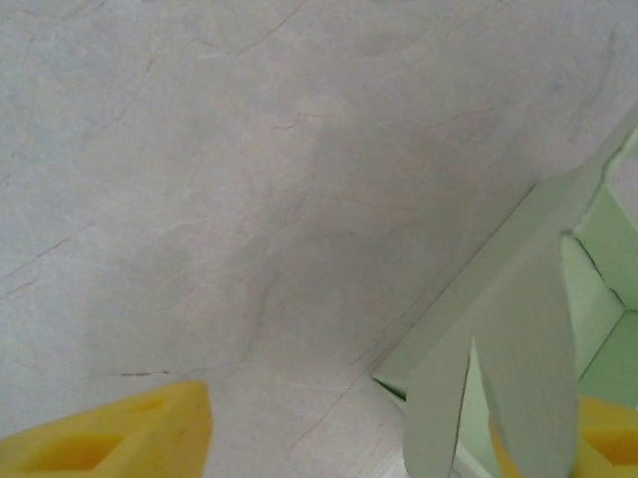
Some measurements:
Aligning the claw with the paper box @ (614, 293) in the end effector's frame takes 0.165 m right and 0.086 m down.
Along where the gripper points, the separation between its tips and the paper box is 0.167 m.
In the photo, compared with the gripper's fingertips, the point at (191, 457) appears lower.
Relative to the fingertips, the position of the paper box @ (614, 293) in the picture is higher.
